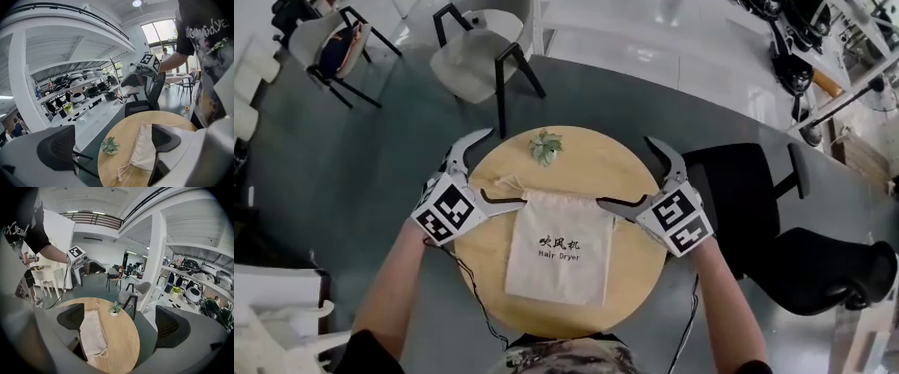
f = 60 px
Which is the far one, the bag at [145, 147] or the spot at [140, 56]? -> spot at [140, 56]
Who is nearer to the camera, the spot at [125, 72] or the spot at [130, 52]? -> spot at [130, 52]
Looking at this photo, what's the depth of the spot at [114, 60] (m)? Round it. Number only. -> 4.9
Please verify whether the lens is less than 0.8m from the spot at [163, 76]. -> yes
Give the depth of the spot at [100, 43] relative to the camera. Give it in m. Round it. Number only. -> 2.1
